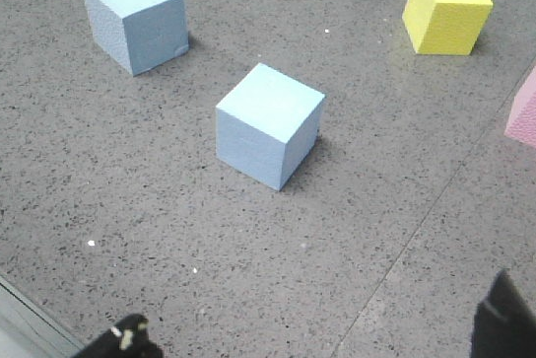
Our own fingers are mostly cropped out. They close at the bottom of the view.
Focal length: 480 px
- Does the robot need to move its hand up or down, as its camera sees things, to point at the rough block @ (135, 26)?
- Up, in the image.
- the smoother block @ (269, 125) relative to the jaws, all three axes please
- 2.9cm to the left, 0.8cm up and 24.5cm forward, relative to the hand.
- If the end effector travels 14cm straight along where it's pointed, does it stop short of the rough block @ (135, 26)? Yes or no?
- yes
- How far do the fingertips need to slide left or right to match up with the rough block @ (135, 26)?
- It's 14.3cm to the left.
